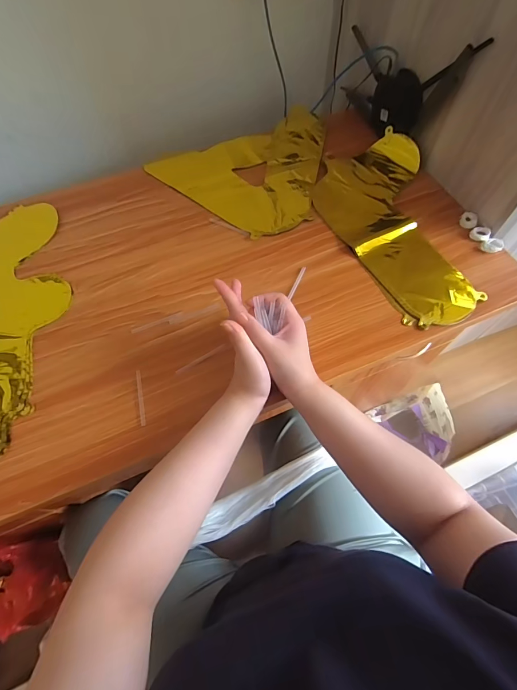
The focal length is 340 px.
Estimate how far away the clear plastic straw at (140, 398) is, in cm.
45.5
